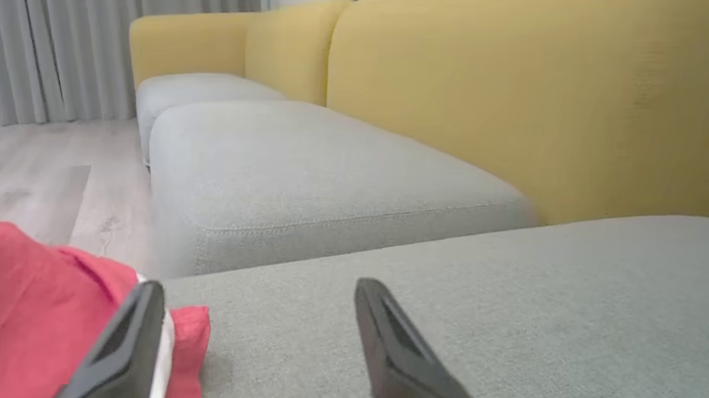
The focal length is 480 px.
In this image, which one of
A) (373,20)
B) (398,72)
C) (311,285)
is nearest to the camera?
(311,285)

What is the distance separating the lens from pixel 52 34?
2.962 metres

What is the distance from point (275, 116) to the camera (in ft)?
4.121

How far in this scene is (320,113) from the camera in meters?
1.351

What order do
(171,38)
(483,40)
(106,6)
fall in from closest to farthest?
(483,40)
(171,38)
(106,6)

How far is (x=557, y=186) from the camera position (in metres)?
0.828

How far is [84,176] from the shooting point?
1.880 m

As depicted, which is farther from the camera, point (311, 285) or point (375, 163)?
point (375, 163)

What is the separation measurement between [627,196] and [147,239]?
3.689 feet

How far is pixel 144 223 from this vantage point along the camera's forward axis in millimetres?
1430

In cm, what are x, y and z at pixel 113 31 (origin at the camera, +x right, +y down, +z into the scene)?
(-161.7, -114.4, 312.9)

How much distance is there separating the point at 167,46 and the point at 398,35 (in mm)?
1862

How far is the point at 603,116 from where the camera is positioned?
76.5 centimetres

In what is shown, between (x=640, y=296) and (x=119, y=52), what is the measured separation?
11.460 feet

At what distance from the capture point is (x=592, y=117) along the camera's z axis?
0.777 metres

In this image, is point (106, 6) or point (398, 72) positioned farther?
point (106, 6)

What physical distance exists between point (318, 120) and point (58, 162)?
1.540 meters

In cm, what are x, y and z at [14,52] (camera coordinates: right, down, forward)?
(-220.8, -98.8, 288.1)

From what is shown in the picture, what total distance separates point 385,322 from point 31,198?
1.936m

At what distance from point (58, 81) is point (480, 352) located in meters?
3.553

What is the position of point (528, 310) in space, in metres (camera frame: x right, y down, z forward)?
(0.120, 0.080, 0.360)

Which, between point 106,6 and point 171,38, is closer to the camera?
point 171,38

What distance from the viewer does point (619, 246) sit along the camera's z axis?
0.507m
